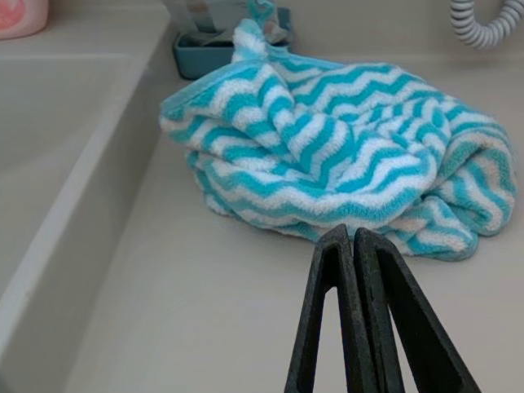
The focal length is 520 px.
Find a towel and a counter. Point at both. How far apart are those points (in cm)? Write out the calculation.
Towel: at (341, 146), depth ≈ 30.9 cm
Counter: at (203, 335), depth ≈ 32.0 cm
Gap across the image ≈ 14.1 cm
Depth gap = 32.0 - 30.9 = 1.1 cm
Distance = sqrt(gap across the image^2 + depth gap^2) = sqrt(14.1^2 + 1.1^2) = 14.1 cm
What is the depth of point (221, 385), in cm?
29.5
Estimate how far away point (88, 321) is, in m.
0.329
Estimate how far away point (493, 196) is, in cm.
35.0
